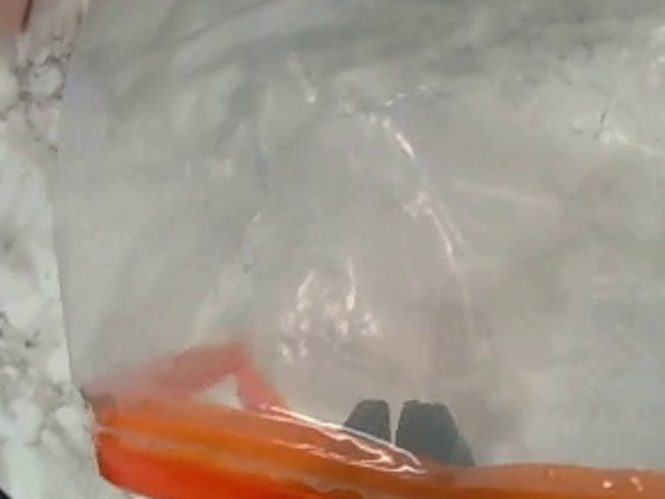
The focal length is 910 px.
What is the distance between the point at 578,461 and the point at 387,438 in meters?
0.052

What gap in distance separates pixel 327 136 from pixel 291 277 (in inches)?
1.39

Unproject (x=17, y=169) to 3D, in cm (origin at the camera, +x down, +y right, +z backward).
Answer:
(-3.7, -14.6, -44.4)

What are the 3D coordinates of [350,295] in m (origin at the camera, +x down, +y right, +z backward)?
(0.010, 0.004, -0.203)

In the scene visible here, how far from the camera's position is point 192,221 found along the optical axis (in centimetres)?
25.7

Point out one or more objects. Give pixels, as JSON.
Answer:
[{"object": "clear zip-top bag", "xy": [574, 141]}]

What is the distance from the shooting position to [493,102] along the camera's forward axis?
0.190m

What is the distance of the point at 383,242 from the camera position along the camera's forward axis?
20.0 centimetres

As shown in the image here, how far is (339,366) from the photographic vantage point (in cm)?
20.1

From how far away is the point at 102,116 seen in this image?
30.5 cm

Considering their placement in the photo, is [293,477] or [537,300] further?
[537,300]

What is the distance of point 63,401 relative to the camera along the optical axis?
399mm

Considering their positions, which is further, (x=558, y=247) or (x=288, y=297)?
(x=288, y=297)

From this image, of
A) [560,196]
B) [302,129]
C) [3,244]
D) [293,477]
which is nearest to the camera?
[293,477]

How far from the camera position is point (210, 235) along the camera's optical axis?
0.249 metres

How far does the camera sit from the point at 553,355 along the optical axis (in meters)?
0.165

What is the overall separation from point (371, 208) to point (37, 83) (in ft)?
0.898

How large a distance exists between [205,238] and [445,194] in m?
0.083
